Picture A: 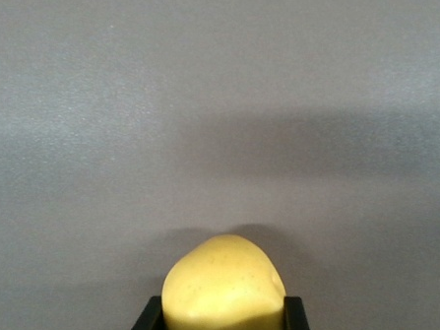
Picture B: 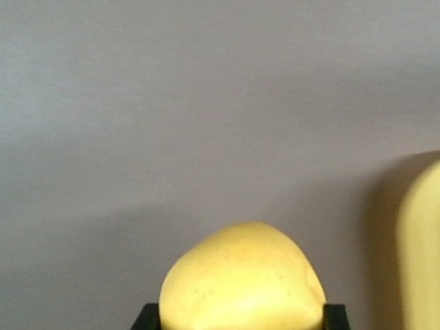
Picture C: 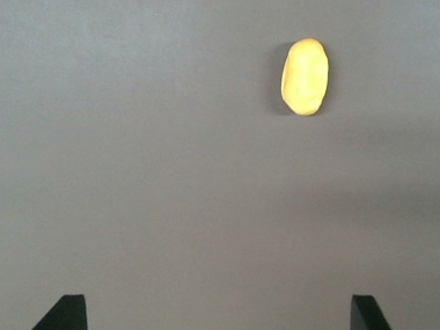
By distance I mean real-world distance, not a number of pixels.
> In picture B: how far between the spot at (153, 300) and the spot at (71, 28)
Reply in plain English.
The vector from the spot at (153, 300) to the spot at (71, 28) has a length of 14.0 centimeters.
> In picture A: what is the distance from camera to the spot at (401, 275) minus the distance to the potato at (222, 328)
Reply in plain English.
Compared with the potato at (222, 328), the spot at (401, 275) is farther from the lens by 4.4 centimeters.
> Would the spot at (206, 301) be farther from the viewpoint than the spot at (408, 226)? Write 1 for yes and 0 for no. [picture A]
0
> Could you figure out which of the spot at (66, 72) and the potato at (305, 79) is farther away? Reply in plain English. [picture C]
Between the potato at (305, 79) and the spot at (66, 72), the one that lies farther from the camera is the spot at (66, 72).
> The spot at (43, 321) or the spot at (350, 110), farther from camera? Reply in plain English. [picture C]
From the camera's viewpoint, the farther of the spot at (43, 321) and the spot at (350, 110) is the spot at (350, 110).
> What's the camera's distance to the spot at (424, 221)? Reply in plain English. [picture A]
The z-distance from the camera to the spot at (424, 221) is 17.1 centimeters.
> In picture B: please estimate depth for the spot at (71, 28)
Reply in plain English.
The spot at (71, 28) is at a depth of 25.2 centimeters.
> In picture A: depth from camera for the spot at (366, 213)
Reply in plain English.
Measured from the camera, the spot at (366, 213) is 17.2 centimeters away.
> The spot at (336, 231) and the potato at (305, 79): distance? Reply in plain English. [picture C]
Taking depth into account, the spot at (336, 231) and the potato at (305, 79) are 22.1 centimeters apart.
